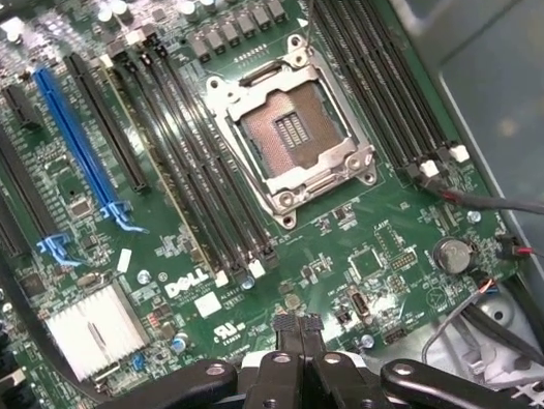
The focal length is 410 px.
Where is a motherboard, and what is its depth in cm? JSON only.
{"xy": [190, 155], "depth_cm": 24.5}
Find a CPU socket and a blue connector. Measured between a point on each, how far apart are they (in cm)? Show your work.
CPU socket: at (290, 126), depth ≈ 24.7 cm
Blue connector: at (115, 209), depth ≈ 23.0 cm
Offset in the image plane ≈ 11.1 cm
Depth offset = 24.7 − 23.0 = 1.7 cm
Straight-line distance = √(offset in the image plane² + depth offset²) = √(11.1² + 1.7²) = 11.2 cm
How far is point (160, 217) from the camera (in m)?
0.246
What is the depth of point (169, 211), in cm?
24.6
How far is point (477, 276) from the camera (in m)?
0.248
